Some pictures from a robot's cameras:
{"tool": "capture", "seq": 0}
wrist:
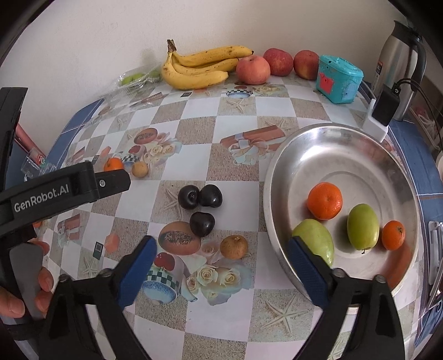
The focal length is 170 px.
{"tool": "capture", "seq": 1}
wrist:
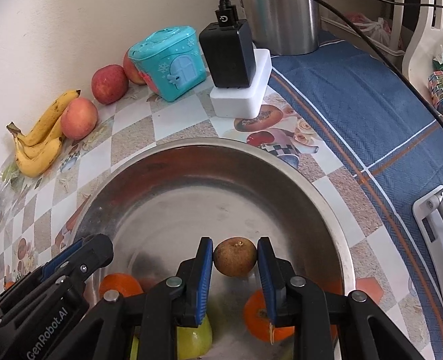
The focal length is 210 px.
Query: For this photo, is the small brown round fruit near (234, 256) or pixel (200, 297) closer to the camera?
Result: pixel (200, 297)
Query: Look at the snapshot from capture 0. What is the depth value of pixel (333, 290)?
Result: 5cm
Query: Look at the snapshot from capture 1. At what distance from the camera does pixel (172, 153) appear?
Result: 17cm
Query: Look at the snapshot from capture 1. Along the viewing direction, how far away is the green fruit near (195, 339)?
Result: 9cm
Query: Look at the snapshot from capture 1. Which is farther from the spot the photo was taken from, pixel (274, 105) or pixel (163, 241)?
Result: pixel (274, 105)
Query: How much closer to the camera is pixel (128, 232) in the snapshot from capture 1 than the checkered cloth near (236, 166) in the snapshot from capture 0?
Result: 4cm
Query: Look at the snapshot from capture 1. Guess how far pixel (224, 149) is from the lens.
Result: 16cm
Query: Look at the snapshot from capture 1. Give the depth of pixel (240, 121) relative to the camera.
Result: 21cm
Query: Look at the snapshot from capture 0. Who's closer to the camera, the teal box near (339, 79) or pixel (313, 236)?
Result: pixel (313, 236)
